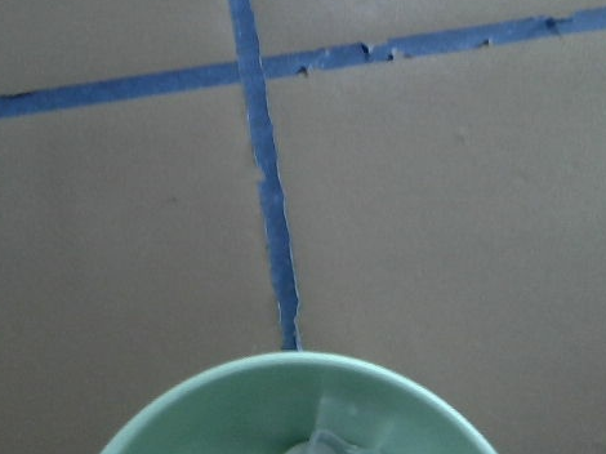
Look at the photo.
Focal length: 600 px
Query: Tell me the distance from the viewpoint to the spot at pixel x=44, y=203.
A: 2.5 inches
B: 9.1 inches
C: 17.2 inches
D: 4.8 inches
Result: B: 9.1 inches
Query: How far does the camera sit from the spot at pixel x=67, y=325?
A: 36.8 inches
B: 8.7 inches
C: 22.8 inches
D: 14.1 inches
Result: B: 8.7 inches
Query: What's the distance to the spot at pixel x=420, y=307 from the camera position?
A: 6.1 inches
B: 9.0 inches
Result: B: 9.0 inches
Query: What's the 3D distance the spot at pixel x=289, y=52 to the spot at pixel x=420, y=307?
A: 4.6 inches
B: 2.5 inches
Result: A: 4.6 inches
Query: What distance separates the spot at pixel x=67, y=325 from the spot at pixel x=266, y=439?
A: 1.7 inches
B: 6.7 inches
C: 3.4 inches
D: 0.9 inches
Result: C: 3.4 inches
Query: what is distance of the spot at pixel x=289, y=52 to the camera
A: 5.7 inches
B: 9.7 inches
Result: B: 9.7 inches
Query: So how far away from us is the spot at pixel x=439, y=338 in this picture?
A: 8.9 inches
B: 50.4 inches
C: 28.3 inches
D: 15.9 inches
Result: A: 8.9 inches
